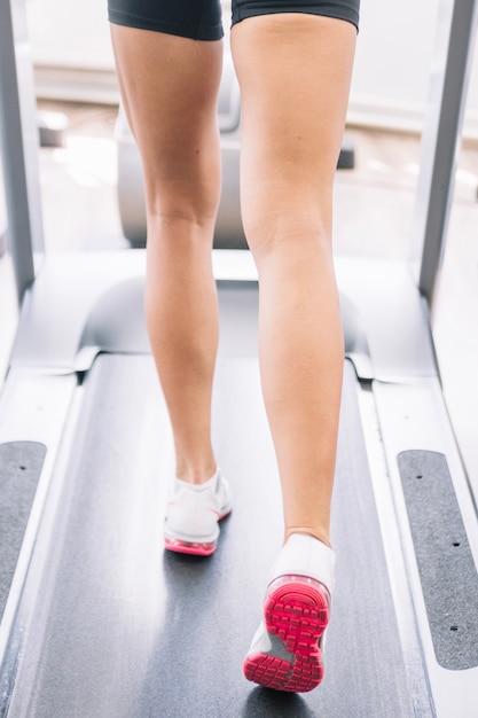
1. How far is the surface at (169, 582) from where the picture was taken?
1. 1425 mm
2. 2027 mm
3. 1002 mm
2. 2027 mm
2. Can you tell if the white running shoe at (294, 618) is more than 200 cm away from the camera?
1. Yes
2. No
2. No
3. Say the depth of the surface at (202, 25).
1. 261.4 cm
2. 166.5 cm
2. 166.5 cm
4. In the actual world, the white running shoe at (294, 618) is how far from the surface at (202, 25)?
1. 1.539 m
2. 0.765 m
2. 0.765 m
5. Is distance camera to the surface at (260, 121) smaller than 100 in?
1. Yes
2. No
1. Yes
